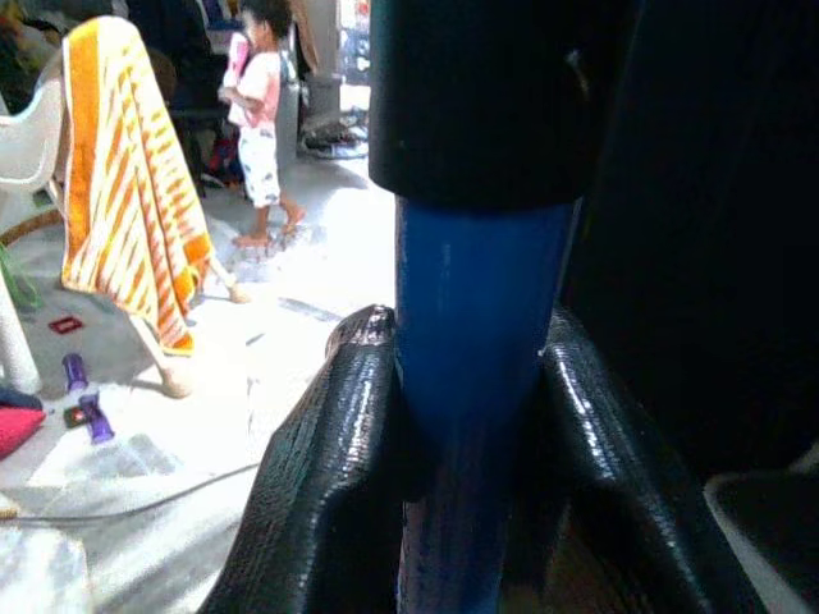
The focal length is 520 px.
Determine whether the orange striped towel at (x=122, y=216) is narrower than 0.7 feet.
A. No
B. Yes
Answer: A
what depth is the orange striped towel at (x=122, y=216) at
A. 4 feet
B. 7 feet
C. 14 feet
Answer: A
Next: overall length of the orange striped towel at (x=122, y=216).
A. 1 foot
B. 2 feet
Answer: B
